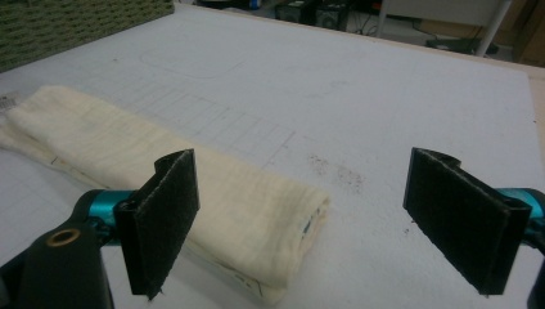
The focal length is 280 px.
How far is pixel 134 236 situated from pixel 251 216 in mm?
113

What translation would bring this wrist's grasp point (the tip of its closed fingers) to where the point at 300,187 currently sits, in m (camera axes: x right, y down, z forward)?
(0.009, 0.015, 0.069)

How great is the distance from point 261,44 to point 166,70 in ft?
0.483

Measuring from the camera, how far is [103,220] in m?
0.070

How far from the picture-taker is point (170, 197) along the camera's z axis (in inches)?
3.16

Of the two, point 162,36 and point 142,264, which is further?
point 162,36

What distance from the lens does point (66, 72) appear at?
361mm

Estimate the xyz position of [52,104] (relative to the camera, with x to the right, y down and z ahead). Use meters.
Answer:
(-0.210, -0.047, 0.265)

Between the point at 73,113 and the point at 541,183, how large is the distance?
40.0 centimetres

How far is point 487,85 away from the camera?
0.323 m

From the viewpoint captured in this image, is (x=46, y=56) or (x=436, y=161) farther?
(x=46, y=56)

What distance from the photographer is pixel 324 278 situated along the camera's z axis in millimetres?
161

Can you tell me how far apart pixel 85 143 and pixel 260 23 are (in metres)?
0.375

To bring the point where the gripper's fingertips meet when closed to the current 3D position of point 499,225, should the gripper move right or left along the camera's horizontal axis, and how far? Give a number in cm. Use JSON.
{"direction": "right", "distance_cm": 4.3}

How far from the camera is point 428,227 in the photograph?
0.286 feet

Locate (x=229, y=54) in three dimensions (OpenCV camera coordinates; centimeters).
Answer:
(-6.0, -14.1, 39.6)

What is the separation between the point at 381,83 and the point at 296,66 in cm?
10.8

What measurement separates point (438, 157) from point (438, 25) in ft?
8.355

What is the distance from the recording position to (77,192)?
211 millimetres

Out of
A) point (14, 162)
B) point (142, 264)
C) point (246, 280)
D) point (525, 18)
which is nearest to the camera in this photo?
point (142, 264)

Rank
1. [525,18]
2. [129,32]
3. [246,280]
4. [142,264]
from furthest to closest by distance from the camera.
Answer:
[525,18] → [129,32] → [246,280] → [142,264]

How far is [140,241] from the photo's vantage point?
0.213 feet

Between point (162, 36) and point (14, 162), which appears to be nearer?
point (14, 162)

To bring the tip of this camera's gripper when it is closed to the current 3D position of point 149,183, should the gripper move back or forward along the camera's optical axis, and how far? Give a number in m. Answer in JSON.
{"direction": "back", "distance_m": 0.036}

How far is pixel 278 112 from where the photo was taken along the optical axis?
0.286 metres

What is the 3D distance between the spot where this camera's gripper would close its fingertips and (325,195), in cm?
6.8

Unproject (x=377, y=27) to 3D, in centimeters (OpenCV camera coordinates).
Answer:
(66.4, -79.7, 175.5)
